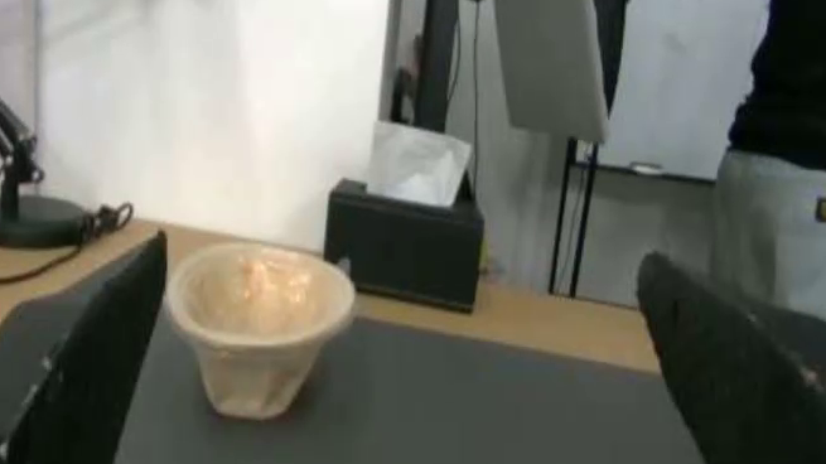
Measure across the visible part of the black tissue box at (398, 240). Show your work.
True size ≈ 19.5 cm
Opposite edges: (325, 234), (481, 247)
Apparent size = √((481 - 325)² + (247 - 234)²) = 157 px
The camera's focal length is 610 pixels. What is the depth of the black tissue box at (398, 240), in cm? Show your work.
Distance = focal length · true size / apparent size = 610 · 19.5 / 157 = 75.8 cm
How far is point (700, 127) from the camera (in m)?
2.610
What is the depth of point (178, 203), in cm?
95.1
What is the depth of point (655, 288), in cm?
12.3
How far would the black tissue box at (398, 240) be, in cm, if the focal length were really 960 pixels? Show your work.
Distance = focal length · true size / apparent size = 960 · 19.5 / 157 = 119.2 cm
